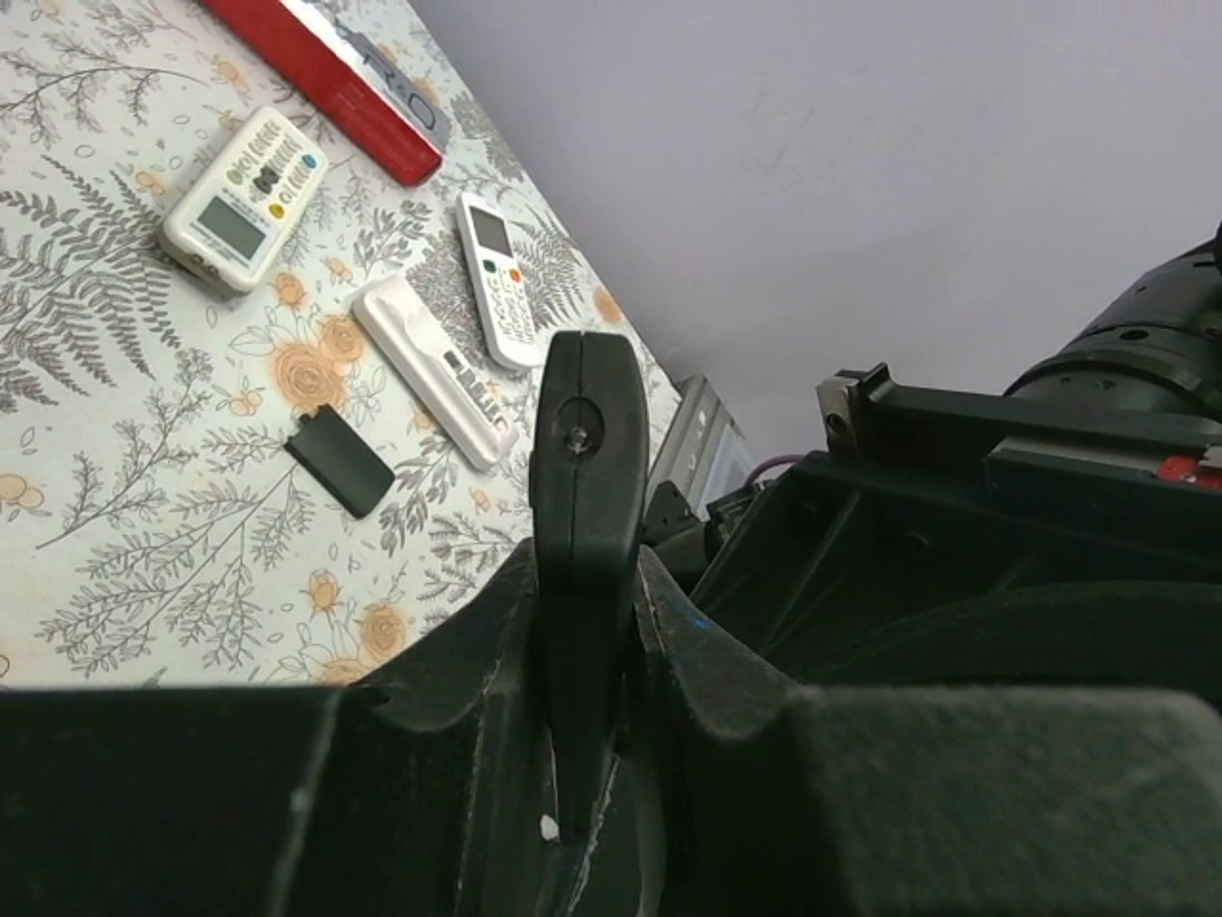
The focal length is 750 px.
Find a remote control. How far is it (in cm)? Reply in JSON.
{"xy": [226, 230], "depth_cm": 37.1}
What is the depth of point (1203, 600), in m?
0.115
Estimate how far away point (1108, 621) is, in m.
0.125
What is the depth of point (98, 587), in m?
0.288
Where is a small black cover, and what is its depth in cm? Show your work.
Location: (329, 447)
Opposite edges: (300, 419), (379, 499)
Size in pixels = sqrt((379 - 300)**2 + (499 - 419)**2) = 112 px
True size ~ 5.9 cm
Distance from the camera = focal length * true size / size in pixels = 750 * 5.9 / 112 = 39.5 cm
